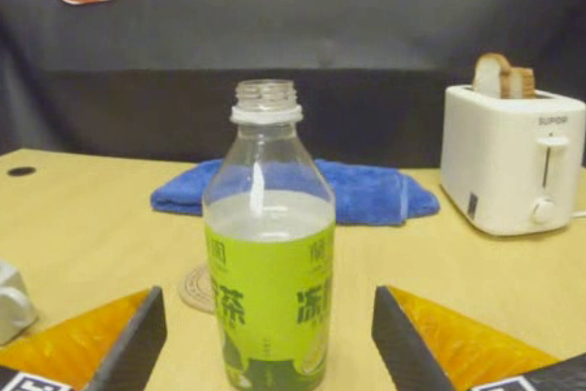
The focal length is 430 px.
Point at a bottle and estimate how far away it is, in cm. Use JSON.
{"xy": [270, 202], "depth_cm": 16.9}
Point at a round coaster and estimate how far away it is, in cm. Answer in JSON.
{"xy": [195, 287], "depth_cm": 33.8}
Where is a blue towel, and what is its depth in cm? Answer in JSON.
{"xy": [380, 196], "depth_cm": 49.8}
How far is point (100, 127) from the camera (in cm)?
81.3
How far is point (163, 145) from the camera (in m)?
0.803
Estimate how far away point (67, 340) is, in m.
0.097
